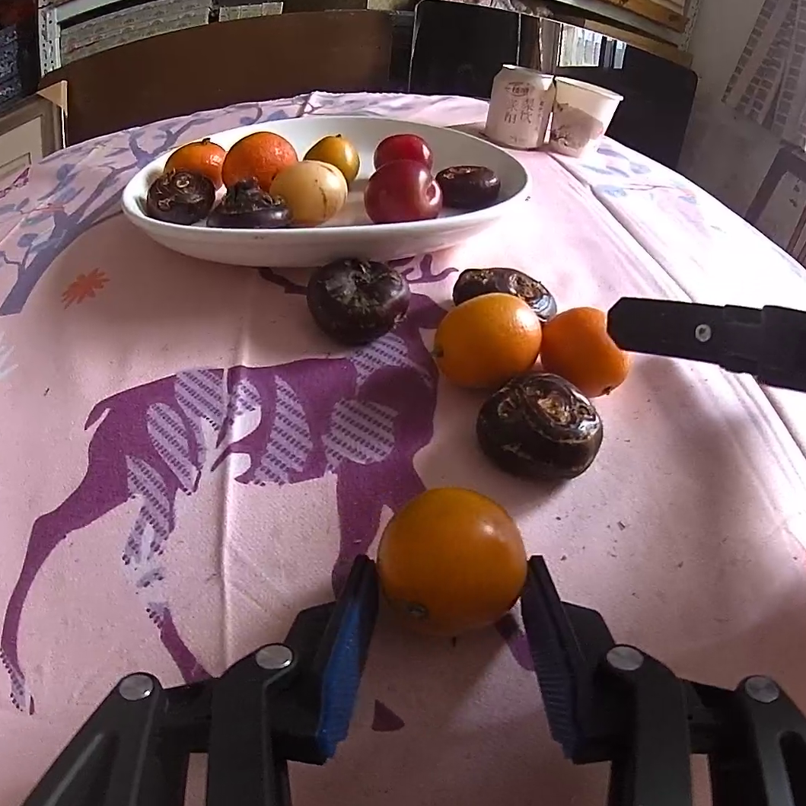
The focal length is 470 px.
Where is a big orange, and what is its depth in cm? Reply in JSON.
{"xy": [451, 553], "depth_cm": 10.1}
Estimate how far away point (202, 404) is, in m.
0.16
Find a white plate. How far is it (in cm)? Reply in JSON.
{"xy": [349, 234], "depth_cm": 17.1}
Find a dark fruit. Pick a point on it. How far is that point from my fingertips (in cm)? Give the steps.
Where the fingertips would meet: at (446, 577), depth ≈ 13.1 cm
Dark fruit: at (539, 430), depth ≈ 14.5 cm
Ahead = object depth - fingertip depth = 14.5 - 13.1 = 1.4 cm
Right of the fingertips ≈ 2.9 cm
Down from the fingertips ≈ -4.2 cm
Straight-line distance = √(ahead² + right² + down²) = √(1.4² + 2.9² + (-4.2)²) = 5.3 cm
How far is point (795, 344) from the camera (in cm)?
9.0
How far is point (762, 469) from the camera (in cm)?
17.4
